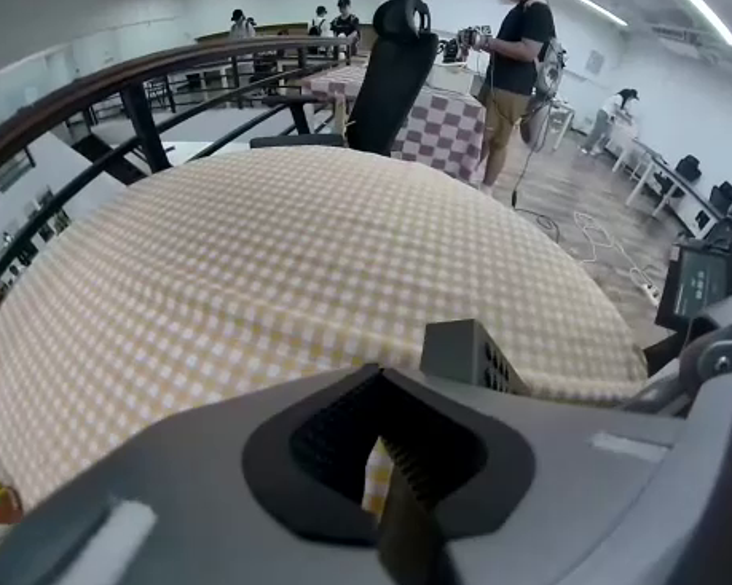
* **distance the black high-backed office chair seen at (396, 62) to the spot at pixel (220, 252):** 30.3 inches
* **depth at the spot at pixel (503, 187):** 75.9 inches
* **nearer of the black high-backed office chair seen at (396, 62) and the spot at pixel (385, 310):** the spot at pixel (385, 310)
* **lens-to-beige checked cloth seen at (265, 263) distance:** 10.1 inches
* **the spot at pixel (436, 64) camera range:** 38.6 inches
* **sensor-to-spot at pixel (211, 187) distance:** 12.9 inches
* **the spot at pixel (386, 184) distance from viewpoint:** 14.0 inches
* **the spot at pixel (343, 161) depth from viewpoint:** 15.1 inches
